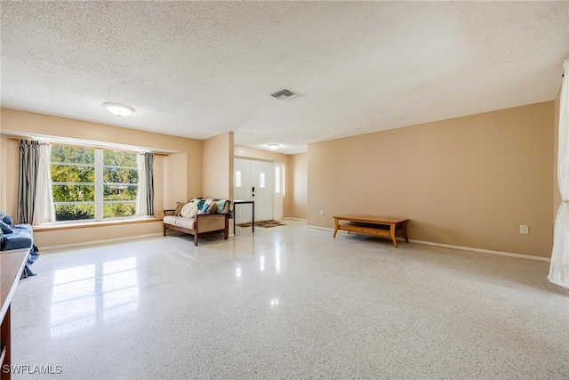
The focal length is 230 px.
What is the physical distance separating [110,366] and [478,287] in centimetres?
327

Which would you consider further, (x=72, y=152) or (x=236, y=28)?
(x=72, y=152)

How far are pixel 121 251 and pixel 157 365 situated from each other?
3.18 m

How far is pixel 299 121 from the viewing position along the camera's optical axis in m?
4.27

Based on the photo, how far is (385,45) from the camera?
6.59 feet

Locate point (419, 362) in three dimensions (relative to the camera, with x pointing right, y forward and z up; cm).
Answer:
(82, 137, -105)

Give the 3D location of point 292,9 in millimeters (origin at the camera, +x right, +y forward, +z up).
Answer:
(60, 1603, 1284)

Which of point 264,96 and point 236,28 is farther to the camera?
point 264,96

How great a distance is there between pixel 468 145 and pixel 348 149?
7.49 feet

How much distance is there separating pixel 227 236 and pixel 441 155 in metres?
4.48

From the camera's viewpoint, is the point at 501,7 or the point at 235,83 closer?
the point at 501,7

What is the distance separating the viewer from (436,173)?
165 inches

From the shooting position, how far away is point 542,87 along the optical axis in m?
2.84

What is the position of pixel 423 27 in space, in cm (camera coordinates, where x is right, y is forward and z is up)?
(111, 179, 129)

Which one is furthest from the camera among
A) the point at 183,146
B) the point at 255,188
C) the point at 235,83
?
the point at 255,188

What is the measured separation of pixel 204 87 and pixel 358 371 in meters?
3.13

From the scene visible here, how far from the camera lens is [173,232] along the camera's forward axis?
544 cm

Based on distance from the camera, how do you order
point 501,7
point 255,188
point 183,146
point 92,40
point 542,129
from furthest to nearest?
point 255,188, point 183,146, point 542,129, point 92,40, point 501,7

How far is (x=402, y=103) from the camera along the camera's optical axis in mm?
3363

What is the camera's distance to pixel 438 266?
120 inches

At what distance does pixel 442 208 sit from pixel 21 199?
7.42 metres

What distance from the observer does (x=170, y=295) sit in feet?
7.36

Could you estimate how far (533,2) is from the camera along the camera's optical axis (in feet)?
5.15
